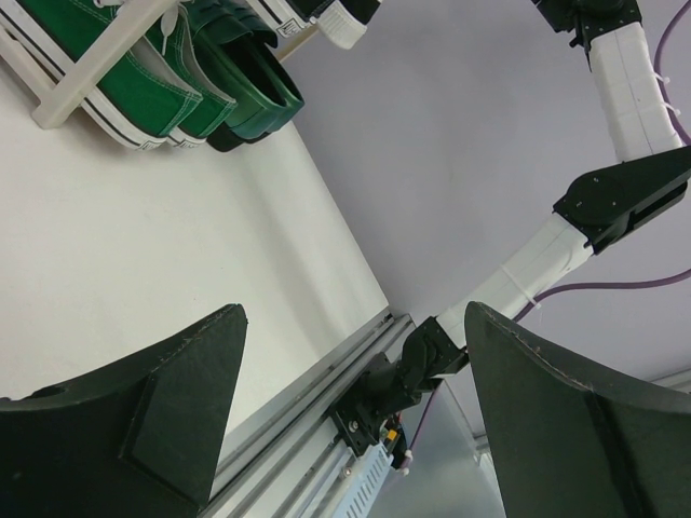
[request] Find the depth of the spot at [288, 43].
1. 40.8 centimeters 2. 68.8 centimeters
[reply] 2
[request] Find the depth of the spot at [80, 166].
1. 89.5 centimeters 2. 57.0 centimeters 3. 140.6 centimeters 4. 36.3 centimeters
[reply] 4
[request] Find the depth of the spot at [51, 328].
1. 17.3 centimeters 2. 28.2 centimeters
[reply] 2
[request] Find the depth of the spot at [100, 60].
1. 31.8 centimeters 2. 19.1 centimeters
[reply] 1
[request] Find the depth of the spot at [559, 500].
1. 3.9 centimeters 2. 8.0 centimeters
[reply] 2
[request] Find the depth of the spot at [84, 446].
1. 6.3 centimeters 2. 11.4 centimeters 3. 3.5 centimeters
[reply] 1
